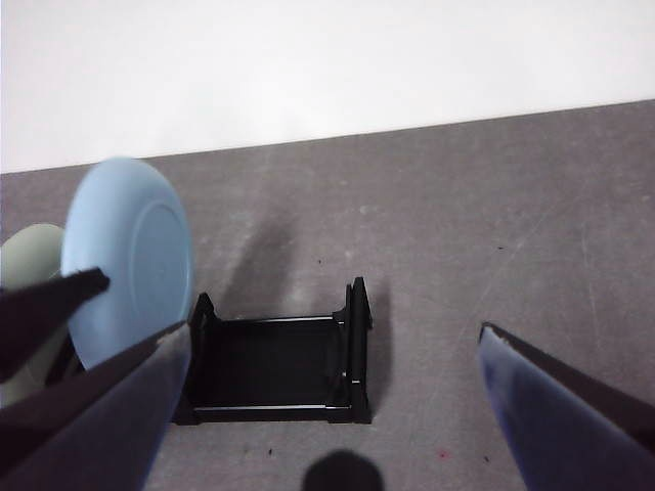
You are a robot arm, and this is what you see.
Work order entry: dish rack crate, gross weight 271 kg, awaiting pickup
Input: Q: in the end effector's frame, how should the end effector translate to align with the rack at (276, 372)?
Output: 6.2 centimeters left / 23.2 centimeters down
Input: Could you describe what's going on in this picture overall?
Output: A black rack sits on a dark grey surface, with a light blue plate upright at its left side and a pale greenish, rounded item behind that at the left edge. Blurry dark gripper parts reach in from the lower corners, and a plain white area fills the top of the view.
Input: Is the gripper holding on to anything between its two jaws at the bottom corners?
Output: No, the jaws are spread apart with nothing held between them.
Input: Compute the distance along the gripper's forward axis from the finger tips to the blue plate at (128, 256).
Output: about 19.9 centimeters
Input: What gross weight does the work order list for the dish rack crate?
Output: 271 kg
